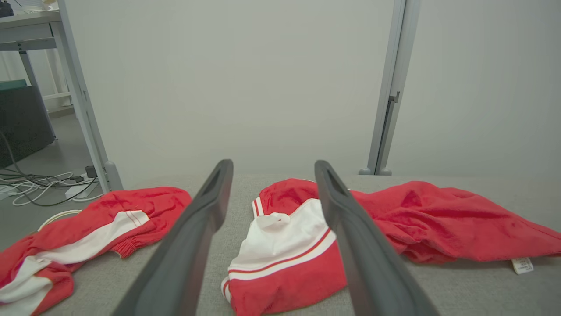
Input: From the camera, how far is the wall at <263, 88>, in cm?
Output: 66.3 centimeters.
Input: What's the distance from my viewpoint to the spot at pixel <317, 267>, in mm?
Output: 218 millimeters.
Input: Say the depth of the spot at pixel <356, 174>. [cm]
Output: 75.9 centimeters.
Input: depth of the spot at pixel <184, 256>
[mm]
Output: 61 millimeters.
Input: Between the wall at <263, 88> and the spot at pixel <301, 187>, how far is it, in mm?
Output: 427 millimeters.
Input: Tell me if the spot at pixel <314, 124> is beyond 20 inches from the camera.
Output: Yes.
